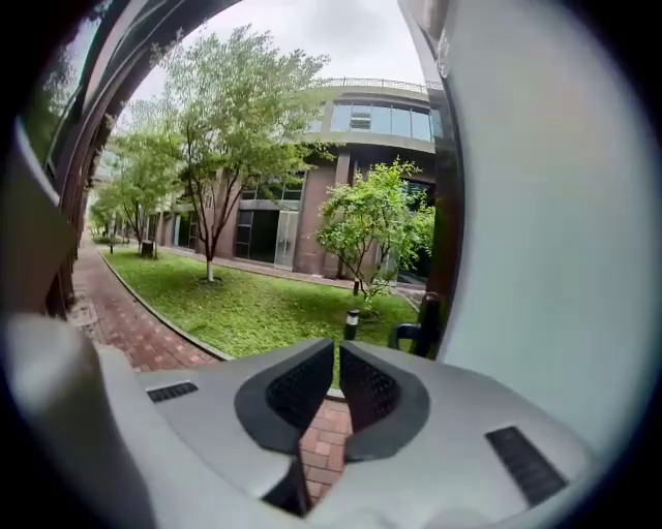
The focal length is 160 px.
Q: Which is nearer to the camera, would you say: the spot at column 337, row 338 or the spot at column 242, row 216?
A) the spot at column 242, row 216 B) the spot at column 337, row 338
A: B) the spot at column 337, row 338
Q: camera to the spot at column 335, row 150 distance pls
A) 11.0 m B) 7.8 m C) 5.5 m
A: C) 5.5 m
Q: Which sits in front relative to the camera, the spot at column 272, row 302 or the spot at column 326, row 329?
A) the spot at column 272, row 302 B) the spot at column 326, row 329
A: B) the spot at column 326, row 329
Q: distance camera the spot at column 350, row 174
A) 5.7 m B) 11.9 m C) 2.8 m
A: A) 5.7 m
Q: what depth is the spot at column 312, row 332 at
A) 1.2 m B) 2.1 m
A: B) 2.1 m
